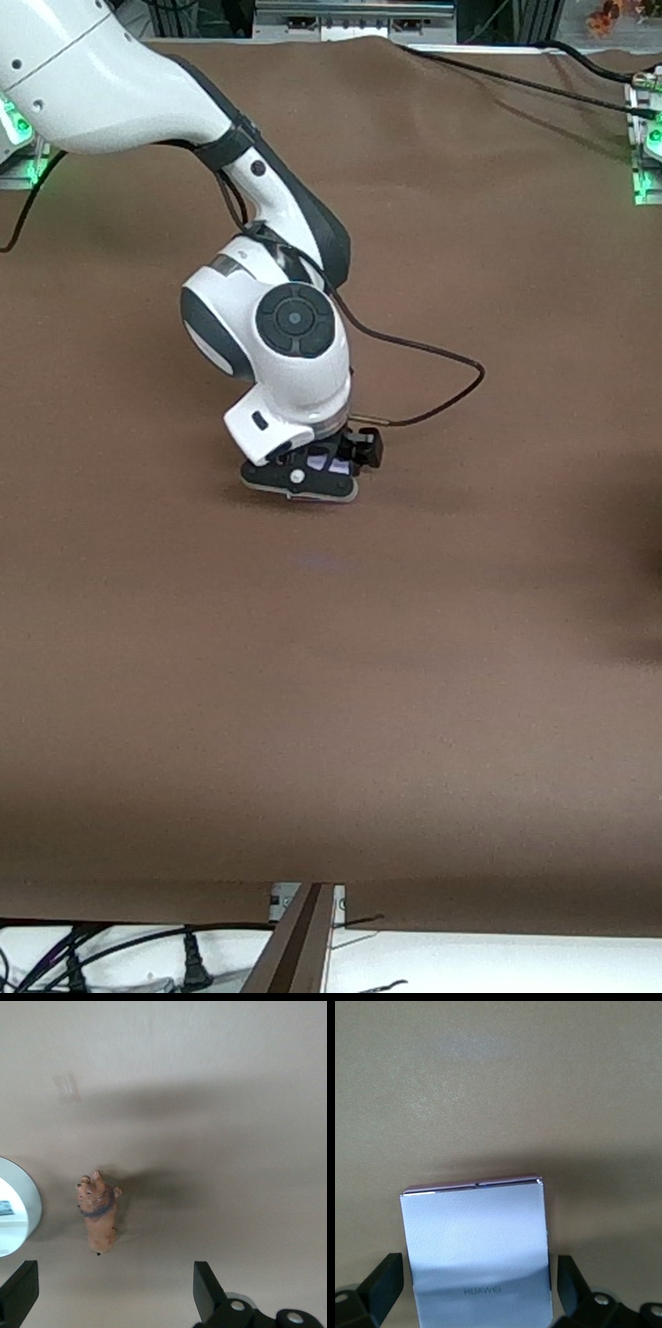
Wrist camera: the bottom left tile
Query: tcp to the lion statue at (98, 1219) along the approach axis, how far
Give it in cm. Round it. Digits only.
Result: 8
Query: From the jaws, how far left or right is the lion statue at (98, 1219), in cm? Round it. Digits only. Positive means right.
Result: -2
